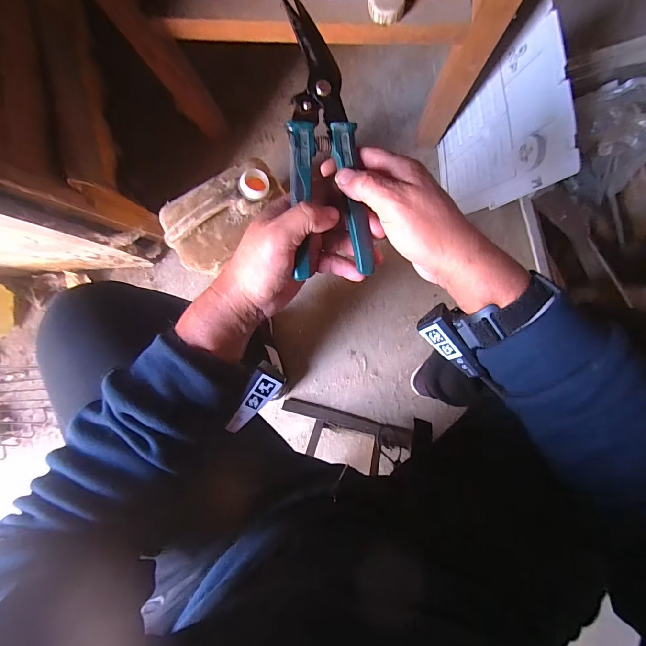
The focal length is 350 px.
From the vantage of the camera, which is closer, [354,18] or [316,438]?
[354,18]

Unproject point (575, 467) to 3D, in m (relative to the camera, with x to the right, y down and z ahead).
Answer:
(0.188, 0.107, 0.252)

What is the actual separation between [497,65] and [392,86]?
0.270 meters

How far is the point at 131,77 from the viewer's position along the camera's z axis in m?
0.667

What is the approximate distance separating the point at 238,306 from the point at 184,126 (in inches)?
24.95

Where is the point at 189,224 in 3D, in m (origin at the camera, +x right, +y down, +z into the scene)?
(-0.194, -0.145, 0.526)

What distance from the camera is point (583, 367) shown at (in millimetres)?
226

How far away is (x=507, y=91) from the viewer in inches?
20.88

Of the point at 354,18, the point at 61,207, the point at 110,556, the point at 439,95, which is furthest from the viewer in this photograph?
the point at 439,95

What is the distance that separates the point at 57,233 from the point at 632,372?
0.692 meters

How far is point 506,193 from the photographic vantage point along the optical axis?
1.887 feet

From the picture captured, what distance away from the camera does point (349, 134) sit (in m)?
0.288

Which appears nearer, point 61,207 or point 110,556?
point 110,556

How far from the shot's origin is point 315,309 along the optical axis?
0.785 metres

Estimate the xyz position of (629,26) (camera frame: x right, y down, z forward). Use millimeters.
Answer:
(636, -613, 685)

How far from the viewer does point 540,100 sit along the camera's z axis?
477 millimetres

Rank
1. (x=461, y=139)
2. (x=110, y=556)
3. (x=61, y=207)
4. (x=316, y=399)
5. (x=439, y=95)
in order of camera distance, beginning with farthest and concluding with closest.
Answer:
(x=316, y=399) → (x=461, y=139) → (x=439, y=95) → (x=61, y=207) → (x=110, y=556)

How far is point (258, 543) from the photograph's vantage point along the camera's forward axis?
1.122 feet

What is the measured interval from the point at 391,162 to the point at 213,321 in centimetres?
19.2

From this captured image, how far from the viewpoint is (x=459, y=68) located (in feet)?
1.649

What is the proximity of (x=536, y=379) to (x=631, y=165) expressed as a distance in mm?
584

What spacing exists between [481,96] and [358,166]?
0.462 metres

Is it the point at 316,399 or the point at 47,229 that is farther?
the point at 316,399
